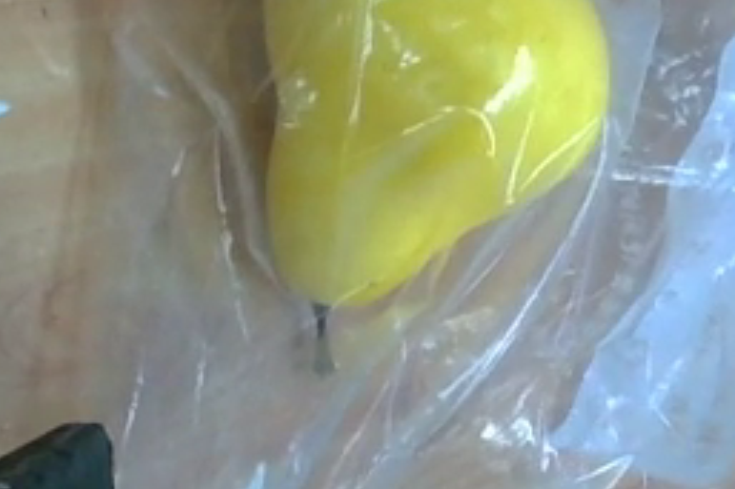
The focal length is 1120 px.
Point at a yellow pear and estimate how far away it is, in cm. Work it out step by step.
Location: (433, 44)
Endpoints: (279, 88), (608, 83)
Span in the image = sqrt((608 - 279)^2 + (88 - 83)^2) = 329 px
Actual span ≈ 6.8 cm
Depth = focal length * actual span / span in the image = 1120 * 6.8 / 329 = 23.1 cm
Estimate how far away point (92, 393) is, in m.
0.229
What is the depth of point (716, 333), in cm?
34.0
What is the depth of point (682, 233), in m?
0.328
